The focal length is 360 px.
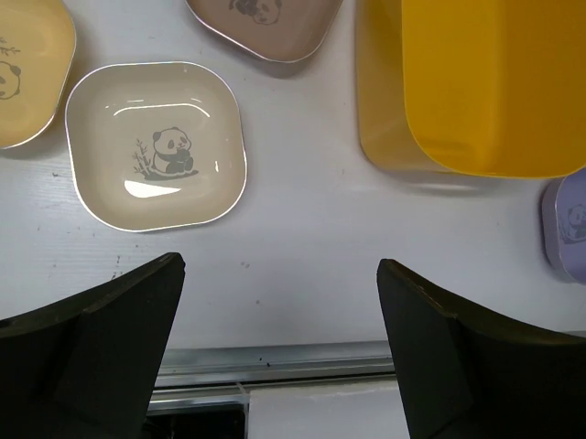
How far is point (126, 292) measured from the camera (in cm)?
10.1

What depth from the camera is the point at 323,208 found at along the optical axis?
381mm

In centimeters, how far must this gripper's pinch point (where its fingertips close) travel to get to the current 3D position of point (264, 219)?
21.8

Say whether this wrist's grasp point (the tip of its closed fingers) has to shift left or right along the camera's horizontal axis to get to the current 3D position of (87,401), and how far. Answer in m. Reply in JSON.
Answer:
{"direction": "left", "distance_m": 0.042}

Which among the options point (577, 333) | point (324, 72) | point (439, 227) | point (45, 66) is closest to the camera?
point (45, 66)

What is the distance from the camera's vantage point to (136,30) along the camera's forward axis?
0.33 meters

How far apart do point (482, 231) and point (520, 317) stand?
123 millimetres

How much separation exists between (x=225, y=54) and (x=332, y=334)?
308 millimetres

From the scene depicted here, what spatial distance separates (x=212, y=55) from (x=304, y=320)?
0.28 m

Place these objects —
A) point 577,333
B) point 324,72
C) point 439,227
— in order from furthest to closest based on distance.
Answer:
point 577,333 → point 439,227 → point 324,72

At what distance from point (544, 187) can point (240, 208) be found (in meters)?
0.39

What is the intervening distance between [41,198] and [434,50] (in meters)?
0.43

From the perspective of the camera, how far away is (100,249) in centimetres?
32.8

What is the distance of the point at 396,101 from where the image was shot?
0.29m

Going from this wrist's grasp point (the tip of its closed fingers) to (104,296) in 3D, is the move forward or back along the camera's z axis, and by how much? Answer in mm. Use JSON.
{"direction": "back", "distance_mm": 54}

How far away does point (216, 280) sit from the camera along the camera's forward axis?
13.94 inches

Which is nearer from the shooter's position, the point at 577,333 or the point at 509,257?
the point at 509,257

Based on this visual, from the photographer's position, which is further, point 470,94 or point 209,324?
point 470,94

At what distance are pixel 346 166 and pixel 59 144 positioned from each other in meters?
0.28

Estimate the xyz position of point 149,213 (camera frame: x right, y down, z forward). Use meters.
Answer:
(-0.135, -0.009, 0.338)

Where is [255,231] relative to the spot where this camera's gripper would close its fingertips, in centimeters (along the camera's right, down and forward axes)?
(-3.2, -0.8, 21.4)

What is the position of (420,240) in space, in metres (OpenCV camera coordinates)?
(0.146, 0.021, 0.410)

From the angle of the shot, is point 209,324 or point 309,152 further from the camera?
point 309,152

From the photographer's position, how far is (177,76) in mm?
342

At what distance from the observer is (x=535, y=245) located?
451 millimetres

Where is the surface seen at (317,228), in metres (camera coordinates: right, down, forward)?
(0.025, 0.006, 0.379)

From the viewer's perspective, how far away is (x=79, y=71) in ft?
1.06
